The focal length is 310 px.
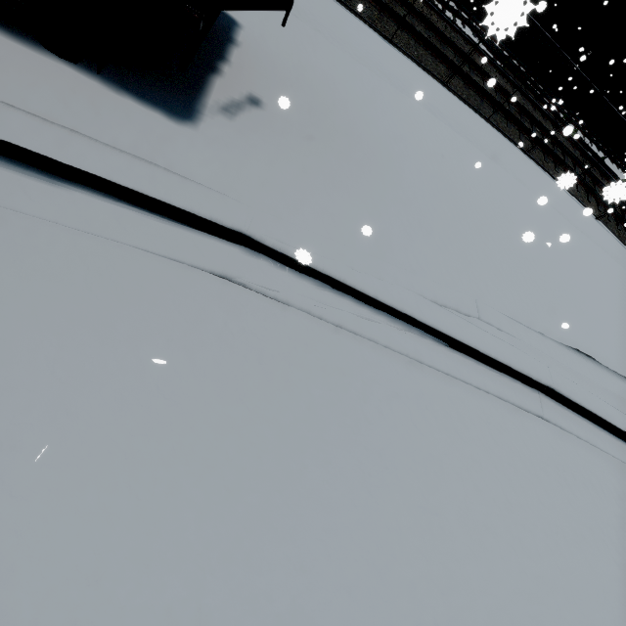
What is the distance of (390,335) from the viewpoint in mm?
3641

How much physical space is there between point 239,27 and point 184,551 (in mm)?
6208

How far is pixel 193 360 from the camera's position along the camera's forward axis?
99.4 inches

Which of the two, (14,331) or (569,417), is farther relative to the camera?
(569,417)

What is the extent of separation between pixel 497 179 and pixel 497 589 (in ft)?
25.1

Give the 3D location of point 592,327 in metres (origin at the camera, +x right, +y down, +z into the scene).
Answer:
(5.63, 0.29, 6.31)

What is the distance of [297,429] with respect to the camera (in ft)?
8.86

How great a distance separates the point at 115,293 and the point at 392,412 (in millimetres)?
2780

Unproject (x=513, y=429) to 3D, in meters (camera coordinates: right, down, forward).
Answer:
(2.62, 1.53, 4.10)

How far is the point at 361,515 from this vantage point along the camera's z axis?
2.65 meters

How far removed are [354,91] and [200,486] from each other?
249 inches

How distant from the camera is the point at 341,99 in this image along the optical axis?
5180 mm

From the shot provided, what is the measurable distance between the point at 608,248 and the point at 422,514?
1237cm

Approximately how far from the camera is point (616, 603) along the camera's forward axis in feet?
12.1

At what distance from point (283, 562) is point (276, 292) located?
7.13ft

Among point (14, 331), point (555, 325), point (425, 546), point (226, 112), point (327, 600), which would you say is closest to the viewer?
point (14, 331)

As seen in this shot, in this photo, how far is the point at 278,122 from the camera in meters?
4.00

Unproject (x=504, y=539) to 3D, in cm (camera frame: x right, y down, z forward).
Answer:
(199, 236, 326)

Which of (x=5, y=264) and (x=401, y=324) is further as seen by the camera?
(x=401, y=324)

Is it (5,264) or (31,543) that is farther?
(5,264)

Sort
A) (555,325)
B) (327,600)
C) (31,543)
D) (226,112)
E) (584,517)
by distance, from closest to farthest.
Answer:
(31,543) → (327,600) → (226,112) → (584,517) → (555,325)

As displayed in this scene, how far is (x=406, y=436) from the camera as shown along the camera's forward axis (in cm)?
322

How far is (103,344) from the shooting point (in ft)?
7.41
